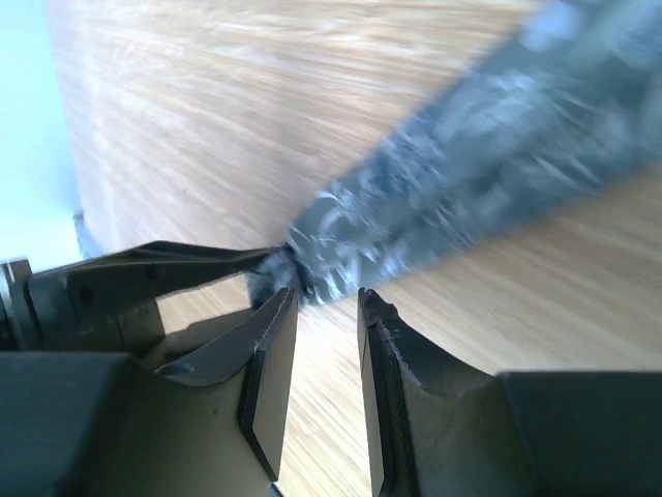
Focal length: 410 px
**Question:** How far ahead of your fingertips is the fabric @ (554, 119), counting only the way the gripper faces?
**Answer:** 1.5 cm

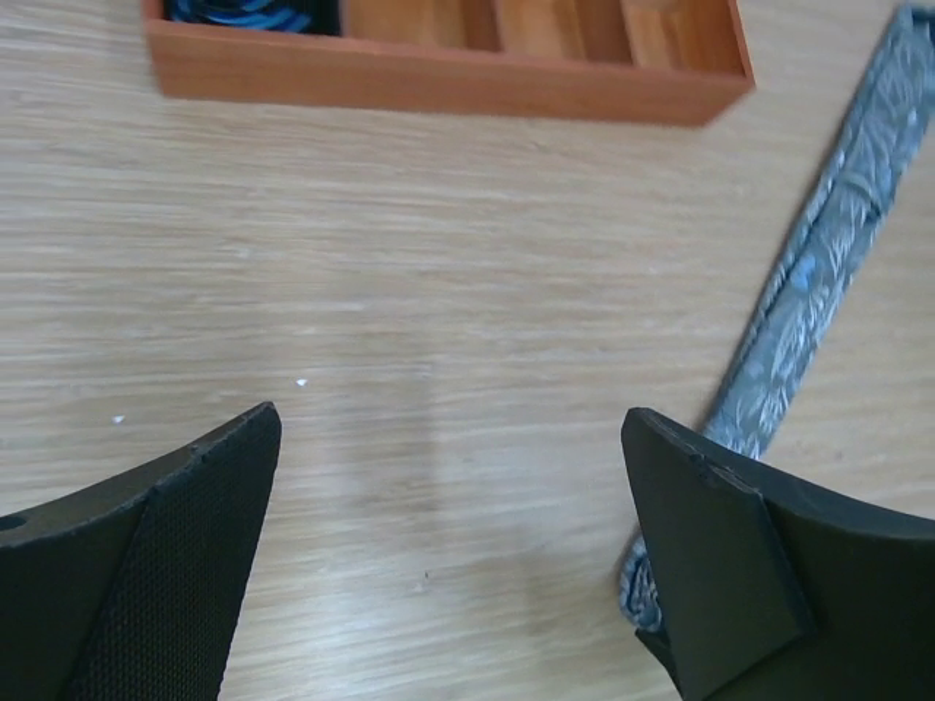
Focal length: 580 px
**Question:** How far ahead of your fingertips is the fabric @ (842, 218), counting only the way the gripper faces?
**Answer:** 25.5 cm

